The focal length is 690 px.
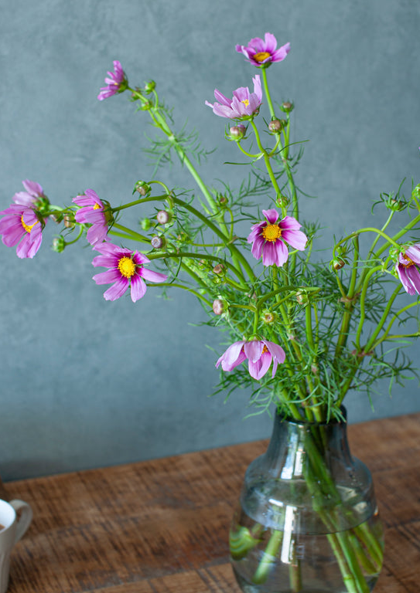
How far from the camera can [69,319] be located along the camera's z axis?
1.13 m

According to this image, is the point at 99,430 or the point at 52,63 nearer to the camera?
the point at 52,63

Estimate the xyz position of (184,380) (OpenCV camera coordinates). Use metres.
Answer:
(-0.05, 0.15, 1.24)

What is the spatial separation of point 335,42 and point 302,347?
681 mm

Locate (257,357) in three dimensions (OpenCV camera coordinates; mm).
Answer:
(38, 49, 550)

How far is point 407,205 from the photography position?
0.62m

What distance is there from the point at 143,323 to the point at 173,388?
0.14 m

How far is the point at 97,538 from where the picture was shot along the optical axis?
98 centimetres

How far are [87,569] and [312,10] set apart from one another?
93 centimetres

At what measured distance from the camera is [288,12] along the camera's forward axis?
1135 mm

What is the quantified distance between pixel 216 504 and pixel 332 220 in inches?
21.6

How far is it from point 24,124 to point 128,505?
598mm

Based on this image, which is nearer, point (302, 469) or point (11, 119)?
point (302, 469)

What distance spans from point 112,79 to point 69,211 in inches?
7.0

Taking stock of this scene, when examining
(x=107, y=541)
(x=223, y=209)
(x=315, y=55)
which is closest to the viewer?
(x=223, y=209)

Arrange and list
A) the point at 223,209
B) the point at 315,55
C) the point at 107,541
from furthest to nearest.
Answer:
the point at 315,55
the point at 107,541
the point at 223,209

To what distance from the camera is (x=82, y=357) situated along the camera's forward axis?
3.80 ft

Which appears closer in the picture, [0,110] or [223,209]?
[223,209]

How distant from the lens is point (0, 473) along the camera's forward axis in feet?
3.79

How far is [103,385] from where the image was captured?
1185mm

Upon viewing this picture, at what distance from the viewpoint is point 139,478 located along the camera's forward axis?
1.15 m

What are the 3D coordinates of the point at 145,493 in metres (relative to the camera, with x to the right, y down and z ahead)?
(-0.10, 0.32, 1.10)

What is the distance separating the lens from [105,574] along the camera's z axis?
0.91 meters
